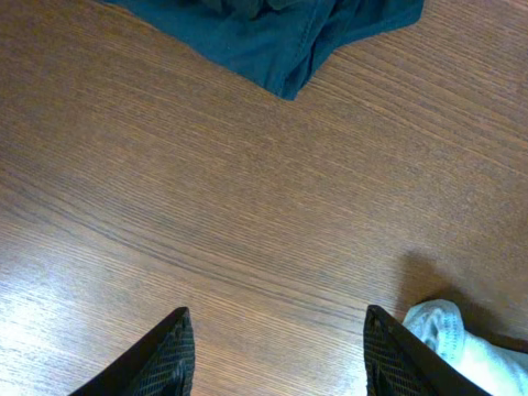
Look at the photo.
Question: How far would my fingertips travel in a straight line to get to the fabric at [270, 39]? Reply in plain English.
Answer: The fabric at [270, 39] lies roughly 17.7 centimetres from the fingertips.

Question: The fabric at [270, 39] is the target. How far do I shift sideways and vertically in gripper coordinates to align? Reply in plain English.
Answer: To line the gripper up with the fabric at [270, 39] in its own frame, it should move 0.7 centimetres left and 6.4 centimetres up.

